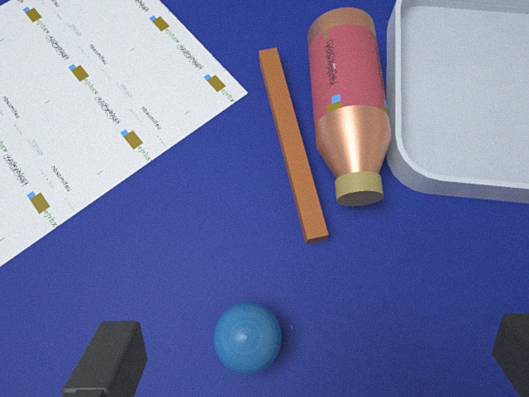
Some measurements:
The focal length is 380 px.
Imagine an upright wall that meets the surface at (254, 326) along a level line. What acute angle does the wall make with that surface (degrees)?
67
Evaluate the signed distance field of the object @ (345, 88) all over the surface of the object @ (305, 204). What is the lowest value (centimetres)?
0.9
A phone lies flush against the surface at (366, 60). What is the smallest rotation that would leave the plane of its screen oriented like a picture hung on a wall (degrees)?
67
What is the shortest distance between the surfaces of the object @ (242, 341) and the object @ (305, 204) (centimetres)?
5.1
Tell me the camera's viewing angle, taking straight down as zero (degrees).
19
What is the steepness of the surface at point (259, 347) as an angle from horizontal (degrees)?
30
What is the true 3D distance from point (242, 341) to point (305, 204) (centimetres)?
9.7
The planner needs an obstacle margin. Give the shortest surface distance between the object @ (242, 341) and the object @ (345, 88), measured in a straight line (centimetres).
8.1
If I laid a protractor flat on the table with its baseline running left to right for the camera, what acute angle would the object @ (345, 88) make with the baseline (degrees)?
88
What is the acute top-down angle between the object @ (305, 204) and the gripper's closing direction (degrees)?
78
